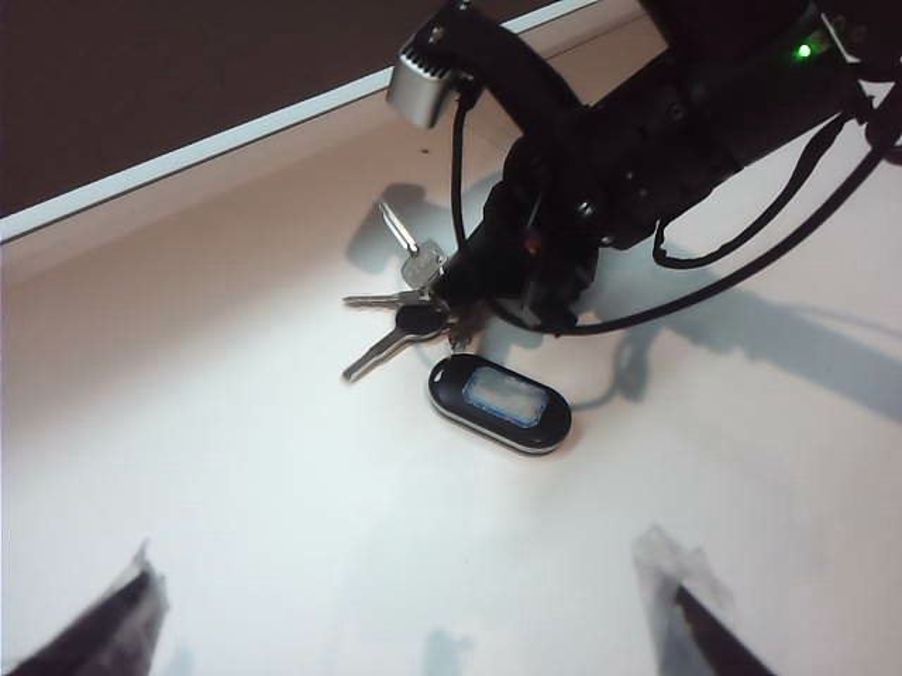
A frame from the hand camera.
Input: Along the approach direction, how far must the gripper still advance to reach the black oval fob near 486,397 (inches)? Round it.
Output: 7 in
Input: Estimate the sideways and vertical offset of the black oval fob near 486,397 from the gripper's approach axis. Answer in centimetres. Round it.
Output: Right 2 cm; down 9 cm
